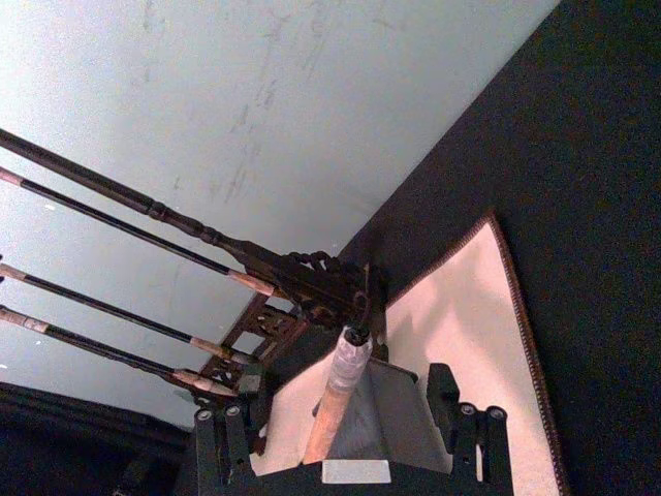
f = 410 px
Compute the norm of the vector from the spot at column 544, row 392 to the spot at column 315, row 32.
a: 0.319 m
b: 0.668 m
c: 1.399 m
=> a
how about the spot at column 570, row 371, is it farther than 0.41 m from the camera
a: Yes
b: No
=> b
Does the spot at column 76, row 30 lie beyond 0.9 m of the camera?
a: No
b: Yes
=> a
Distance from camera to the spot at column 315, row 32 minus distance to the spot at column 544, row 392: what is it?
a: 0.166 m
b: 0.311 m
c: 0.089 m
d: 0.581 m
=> a
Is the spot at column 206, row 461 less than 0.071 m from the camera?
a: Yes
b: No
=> b
